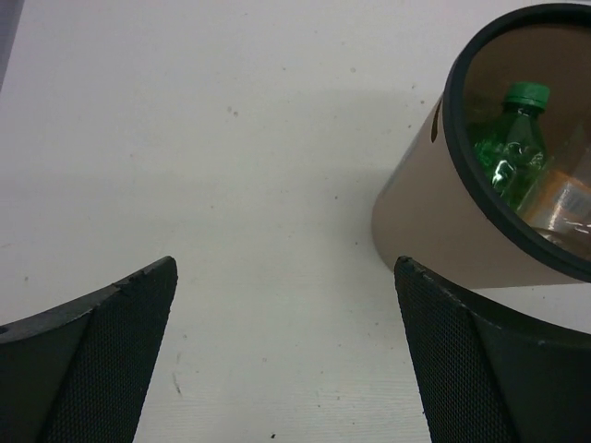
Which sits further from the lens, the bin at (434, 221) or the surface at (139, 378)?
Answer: The bin at (434, 221)
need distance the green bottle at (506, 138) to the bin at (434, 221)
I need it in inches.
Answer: About 3.6 inches
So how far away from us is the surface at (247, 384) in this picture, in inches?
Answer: About 15.5 inches
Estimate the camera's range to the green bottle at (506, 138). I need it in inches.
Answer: About 11.2 inches
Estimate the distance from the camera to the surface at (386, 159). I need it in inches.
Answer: About 18.9 inches
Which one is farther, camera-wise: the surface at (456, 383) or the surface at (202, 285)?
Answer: The surface at (202, 285)
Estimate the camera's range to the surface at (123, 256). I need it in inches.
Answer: About 16.6 inches
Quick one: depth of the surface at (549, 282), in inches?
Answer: About 9.5 inches
